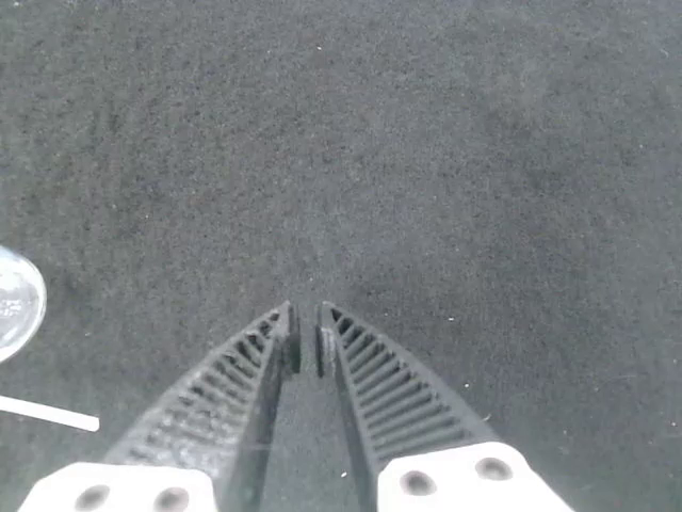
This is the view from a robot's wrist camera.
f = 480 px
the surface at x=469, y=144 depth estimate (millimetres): 184
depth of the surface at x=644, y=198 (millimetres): 180
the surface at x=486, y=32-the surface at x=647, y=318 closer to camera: surface at x=647, y=318
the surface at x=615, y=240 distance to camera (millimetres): 175
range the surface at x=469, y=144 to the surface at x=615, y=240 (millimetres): 63
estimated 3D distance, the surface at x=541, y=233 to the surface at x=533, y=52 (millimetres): 77
